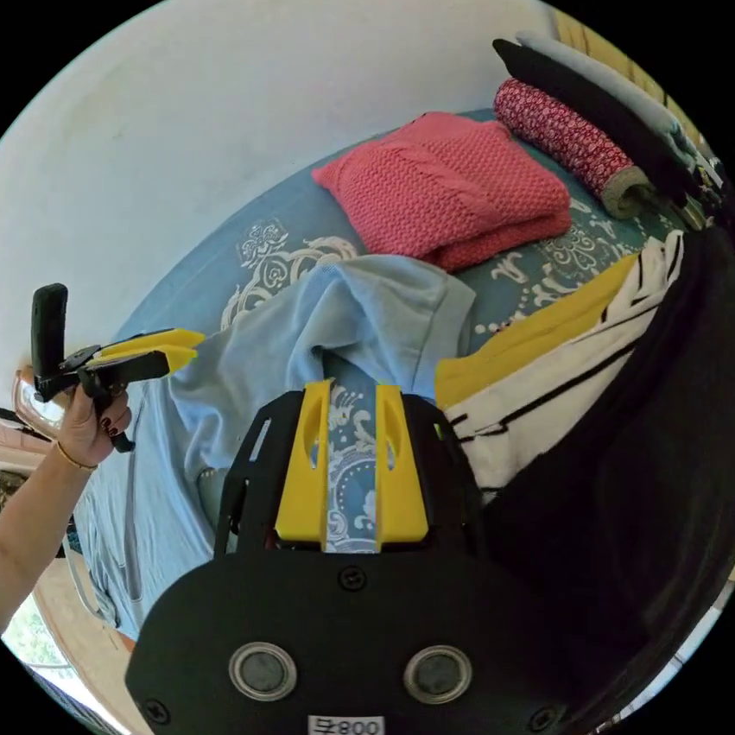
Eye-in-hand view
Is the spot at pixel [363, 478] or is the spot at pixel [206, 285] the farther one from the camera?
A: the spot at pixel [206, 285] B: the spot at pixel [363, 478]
A
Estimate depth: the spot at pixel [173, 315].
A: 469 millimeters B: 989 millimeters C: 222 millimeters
A
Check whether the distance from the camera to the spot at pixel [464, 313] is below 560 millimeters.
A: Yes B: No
A
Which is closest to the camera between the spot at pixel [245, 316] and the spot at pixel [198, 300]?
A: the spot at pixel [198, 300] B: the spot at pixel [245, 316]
B
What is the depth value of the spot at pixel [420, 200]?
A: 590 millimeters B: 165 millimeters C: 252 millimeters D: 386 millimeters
C
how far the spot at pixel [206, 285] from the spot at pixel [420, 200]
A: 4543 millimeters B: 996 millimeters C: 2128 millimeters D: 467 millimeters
D
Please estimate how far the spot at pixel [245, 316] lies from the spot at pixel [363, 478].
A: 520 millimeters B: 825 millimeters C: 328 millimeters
C
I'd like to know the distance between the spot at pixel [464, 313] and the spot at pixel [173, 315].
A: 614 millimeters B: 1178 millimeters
A
